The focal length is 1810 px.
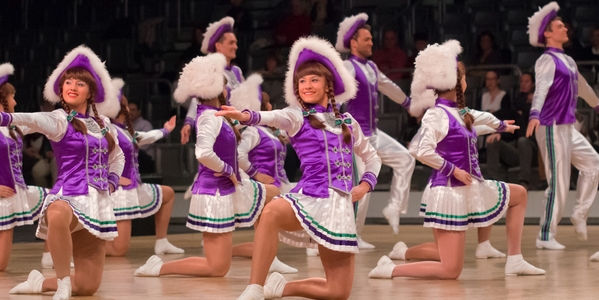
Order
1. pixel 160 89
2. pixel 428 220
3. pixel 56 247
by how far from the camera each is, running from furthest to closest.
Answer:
1. pixel 160 89
2. pixel 428 220
3. pixel 56 247

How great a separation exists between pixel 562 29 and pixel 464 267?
2981 mm

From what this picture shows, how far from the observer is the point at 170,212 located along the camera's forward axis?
14066mm

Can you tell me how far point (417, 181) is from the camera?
19.9 m

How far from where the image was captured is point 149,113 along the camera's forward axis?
73.7 ft

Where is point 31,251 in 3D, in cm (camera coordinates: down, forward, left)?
(83, 1490, 220)

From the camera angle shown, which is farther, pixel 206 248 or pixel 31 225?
pixel 31 225

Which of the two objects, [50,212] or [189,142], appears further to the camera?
[189,142]

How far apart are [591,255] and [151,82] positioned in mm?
12839

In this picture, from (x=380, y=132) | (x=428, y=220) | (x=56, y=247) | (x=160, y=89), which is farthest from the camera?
(x=160, y=89)

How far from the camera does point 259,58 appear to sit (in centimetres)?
2375

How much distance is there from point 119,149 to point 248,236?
8018 mm

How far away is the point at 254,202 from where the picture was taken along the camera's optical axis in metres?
11.2

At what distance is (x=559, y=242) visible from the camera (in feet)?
48.1

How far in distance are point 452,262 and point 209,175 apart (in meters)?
1.81

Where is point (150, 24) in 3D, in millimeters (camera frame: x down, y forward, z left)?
(-1784, 25768, 2121)

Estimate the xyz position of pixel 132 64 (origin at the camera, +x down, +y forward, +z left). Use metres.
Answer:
(-1.20, 25.50, 2.35)

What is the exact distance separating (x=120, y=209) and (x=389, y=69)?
8570 millimetres

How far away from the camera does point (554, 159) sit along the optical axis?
13401 mm

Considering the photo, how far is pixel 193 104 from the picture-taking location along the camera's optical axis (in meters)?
13.4

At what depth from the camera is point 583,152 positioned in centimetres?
1365

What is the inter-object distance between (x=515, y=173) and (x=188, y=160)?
13.5ft
